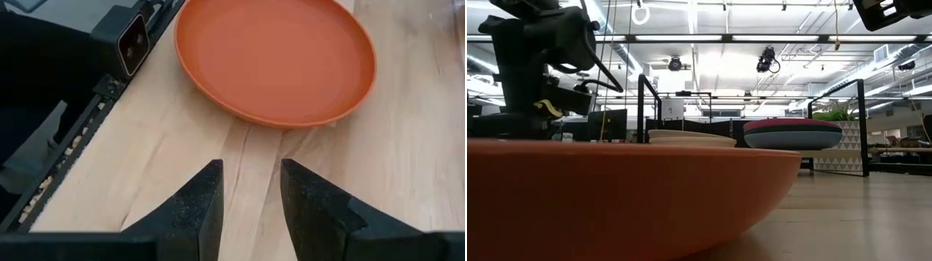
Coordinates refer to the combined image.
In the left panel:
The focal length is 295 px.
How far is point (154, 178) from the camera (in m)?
0.224
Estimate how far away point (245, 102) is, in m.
0.260
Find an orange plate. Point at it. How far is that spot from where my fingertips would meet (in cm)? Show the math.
Where the fingertips would meet: at (256, 169), depth ≈ 10.9 cm
Orange plate: at (275, 45), depth ≈ 30.4 cm
Ahead = object depth − fingertip depth = 30.4 − 10.9 = 19.5 cm
Right of the fingertips ≈ 3.8 cm
Down from the fingertips ≈ -9.5 cm
Total distance = √(ahead² + right² + down²) = √(19.5² + 3.8² + (-9.5)²) = 22.0 cm
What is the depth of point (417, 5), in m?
0.391
